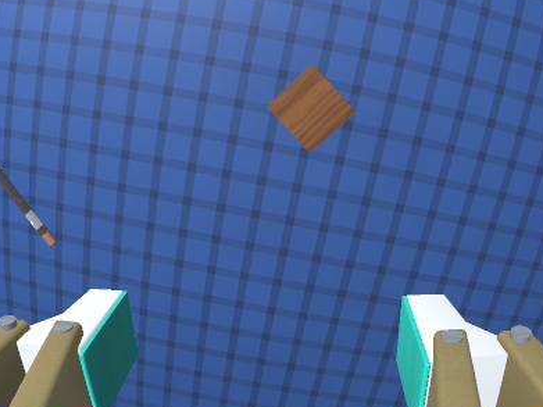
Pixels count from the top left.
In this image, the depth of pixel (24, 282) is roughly 489 millimetres.
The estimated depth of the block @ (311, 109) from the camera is 373 millimetres.
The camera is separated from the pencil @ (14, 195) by 449 millimetres.
